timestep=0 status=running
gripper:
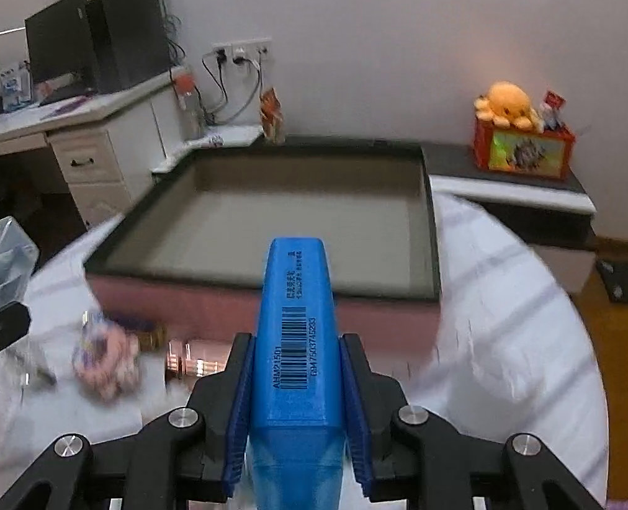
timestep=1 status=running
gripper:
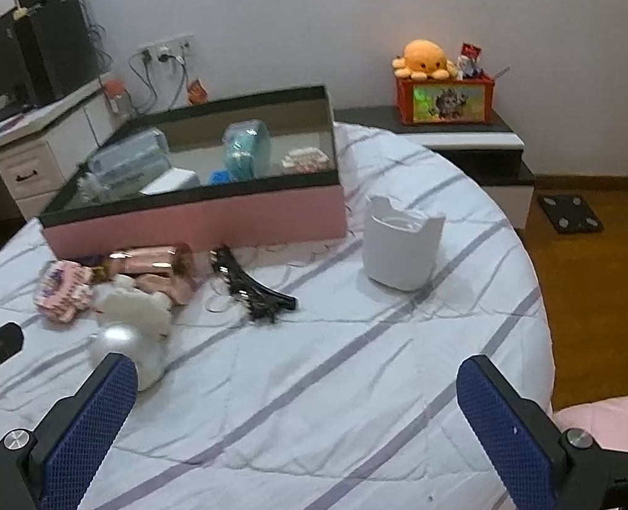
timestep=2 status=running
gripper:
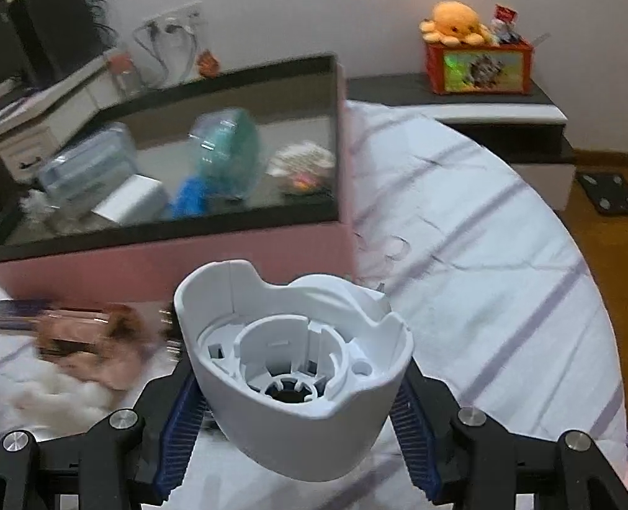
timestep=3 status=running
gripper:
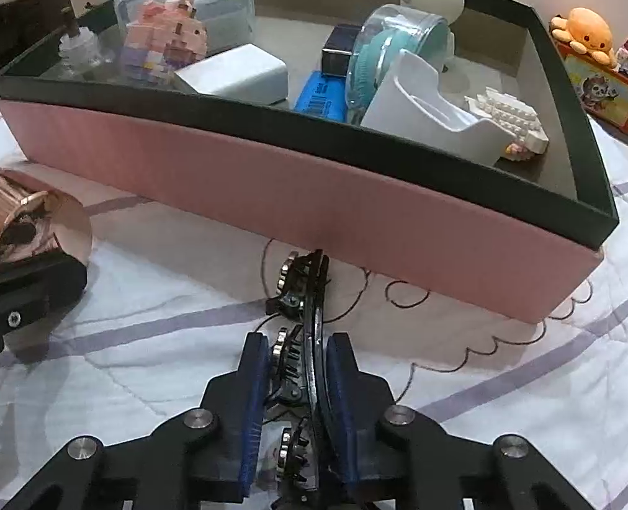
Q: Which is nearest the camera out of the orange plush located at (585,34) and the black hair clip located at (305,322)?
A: black hair clip
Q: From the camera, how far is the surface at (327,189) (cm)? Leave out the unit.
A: 11.8
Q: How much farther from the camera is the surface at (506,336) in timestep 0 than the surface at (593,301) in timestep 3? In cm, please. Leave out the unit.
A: 12.2
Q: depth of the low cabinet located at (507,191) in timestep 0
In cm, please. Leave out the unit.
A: 102.3
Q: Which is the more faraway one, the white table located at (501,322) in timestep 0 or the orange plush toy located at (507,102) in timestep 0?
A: orange plush toy
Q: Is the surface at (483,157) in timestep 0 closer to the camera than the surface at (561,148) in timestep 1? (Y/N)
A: Y
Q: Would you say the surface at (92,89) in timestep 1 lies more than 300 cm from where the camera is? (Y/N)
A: N
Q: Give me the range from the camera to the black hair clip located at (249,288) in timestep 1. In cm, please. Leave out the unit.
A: 25.4
